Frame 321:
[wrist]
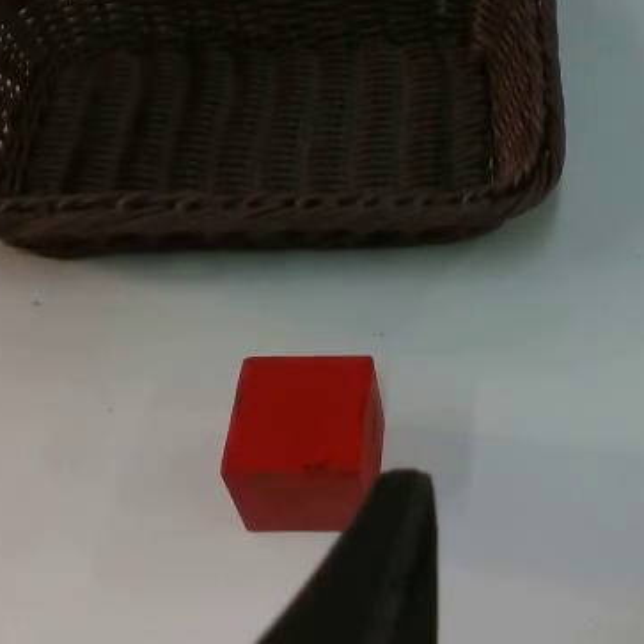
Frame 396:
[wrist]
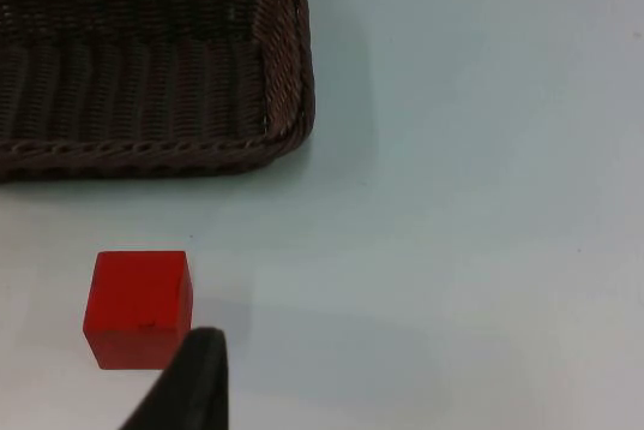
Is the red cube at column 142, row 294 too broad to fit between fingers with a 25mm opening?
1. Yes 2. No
1
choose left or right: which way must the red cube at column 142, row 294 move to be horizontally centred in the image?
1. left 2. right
2
